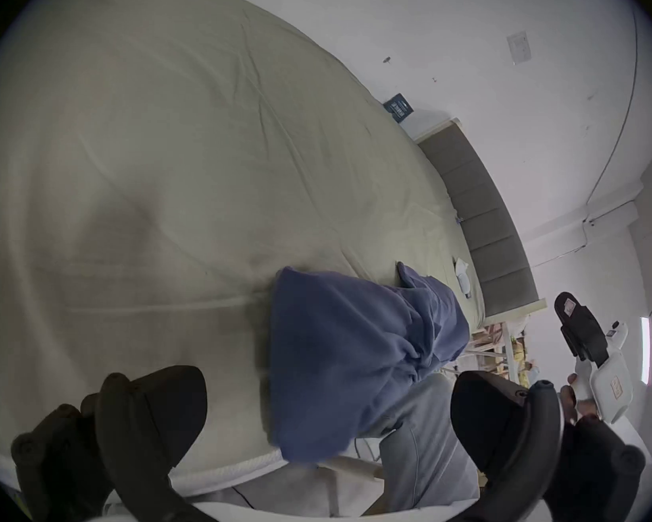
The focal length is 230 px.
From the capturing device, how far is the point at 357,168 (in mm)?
343

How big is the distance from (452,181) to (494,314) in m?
0.724

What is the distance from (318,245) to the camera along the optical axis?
207 mm

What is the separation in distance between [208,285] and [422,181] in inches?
31.99

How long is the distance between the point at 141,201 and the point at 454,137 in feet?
4.891

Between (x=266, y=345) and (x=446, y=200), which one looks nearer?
(x=266, y=345)

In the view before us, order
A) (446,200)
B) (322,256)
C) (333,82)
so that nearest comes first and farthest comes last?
(322,256) → (333,82) → (446,200)

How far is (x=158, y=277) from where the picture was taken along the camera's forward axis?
0.099 m

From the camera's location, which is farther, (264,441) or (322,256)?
(322,256)

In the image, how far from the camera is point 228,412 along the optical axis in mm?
98

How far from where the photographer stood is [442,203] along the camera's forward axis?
0.870m

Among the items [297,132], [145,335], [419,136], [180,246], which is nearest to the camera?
[145,335]

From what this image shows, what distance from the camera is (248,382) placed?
114 mm

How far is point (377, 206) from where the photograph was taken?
34.9cm

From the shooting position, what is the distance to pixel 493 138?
1.267 metres

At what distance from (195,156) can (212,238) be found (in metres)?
0.067

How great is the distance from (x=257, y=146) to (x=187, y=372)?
0.193 metres

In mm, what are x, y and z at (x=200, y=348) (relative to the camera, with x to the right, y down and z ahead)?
(-68, 47, 103)

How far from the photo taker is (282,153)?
0.212 m

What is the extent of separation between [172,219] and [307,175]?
153mm

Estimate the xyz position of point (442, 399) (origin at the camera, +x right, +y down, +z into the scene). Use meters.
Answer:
(0.208, 0.248, 0.319)

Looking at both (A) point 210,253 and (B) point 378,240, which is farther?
(B) point 378,240

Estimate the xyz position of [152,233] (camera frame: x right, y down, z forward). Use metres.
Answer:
(-0.098, -0.016, 0.102)
